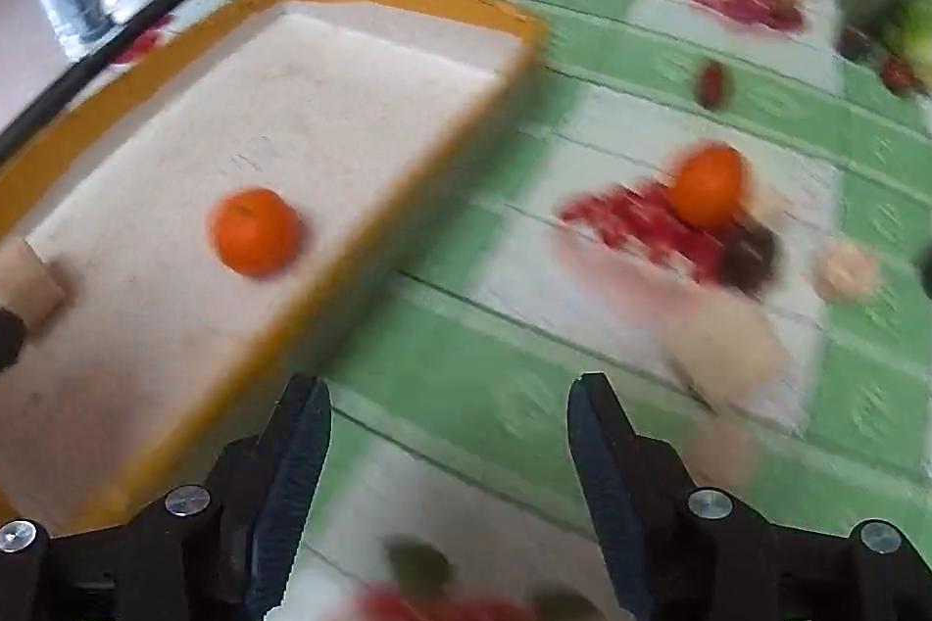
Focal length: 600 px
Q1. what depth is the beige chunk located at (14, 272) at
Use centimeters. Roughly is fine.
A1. The distance between the lens and the beige chunk located at (14, 272) is 21 centimeters.

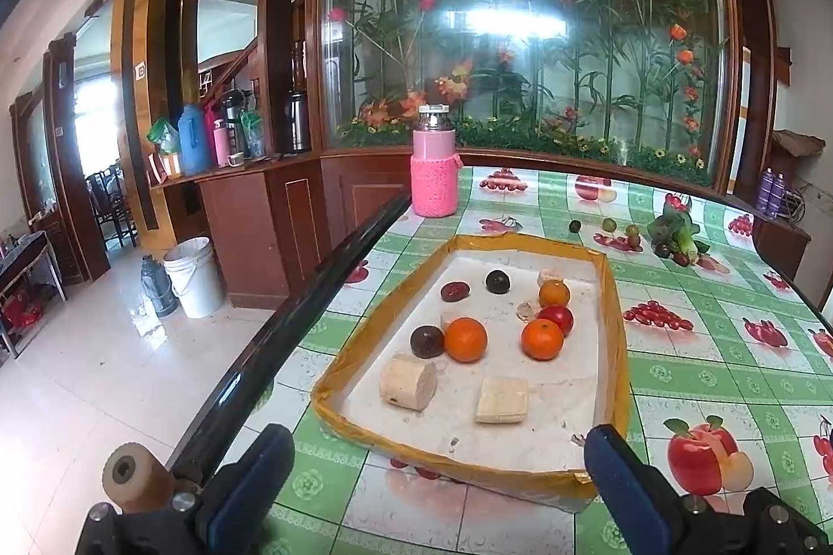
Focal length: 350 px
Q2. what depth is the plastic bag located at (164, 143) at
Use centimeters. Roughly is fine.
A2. The distance between the lens and the plastic bag located at (164, 143) is 119 centimeters.

